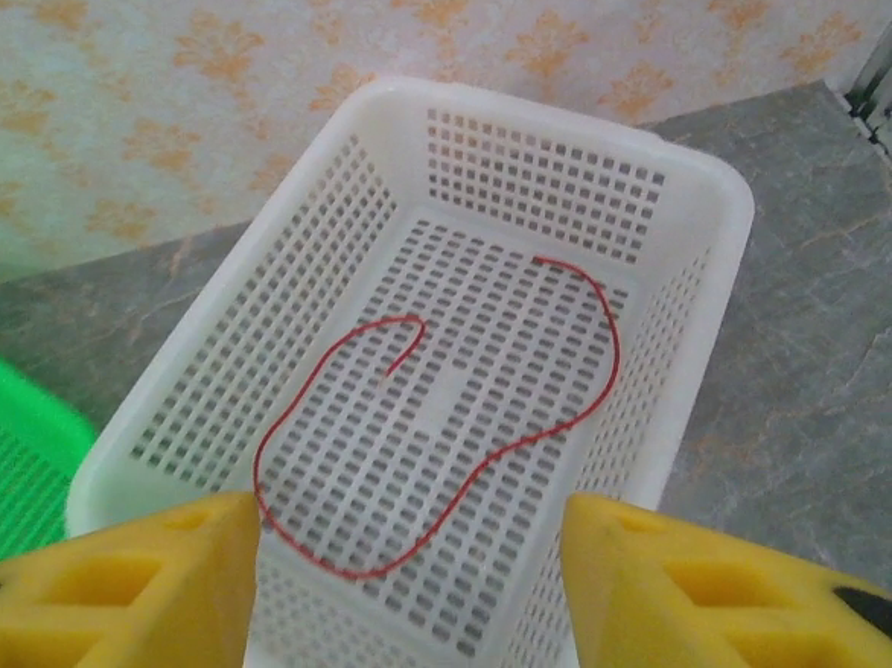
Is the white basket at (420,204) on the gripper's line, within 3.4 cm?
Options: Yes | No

No

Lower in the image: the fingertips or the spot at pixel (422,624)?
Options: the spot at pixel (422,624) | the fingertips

the spot at pixel (422,624)

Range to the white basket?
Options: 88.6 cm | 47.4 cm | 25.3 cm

47.4 cm

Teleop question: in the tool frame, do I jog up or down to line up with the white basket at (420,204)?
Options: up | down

down

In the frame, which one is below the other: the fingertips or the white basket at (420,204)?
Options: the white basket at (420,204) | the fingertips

the fingertips

